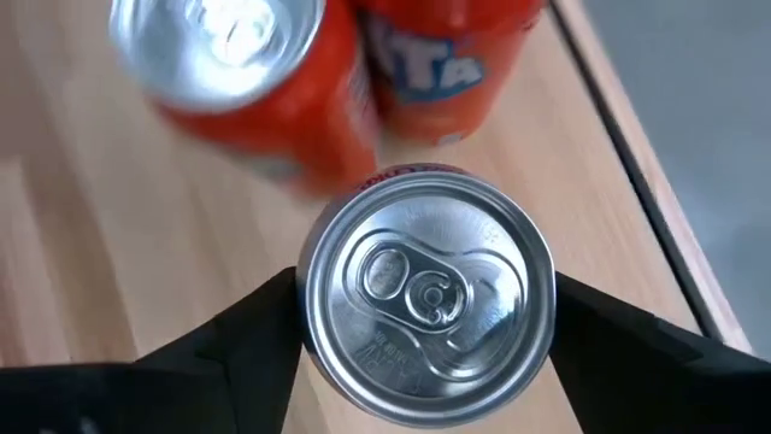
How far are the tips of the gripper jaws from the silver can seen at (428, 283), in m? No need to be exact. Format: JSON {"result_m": 0.02}
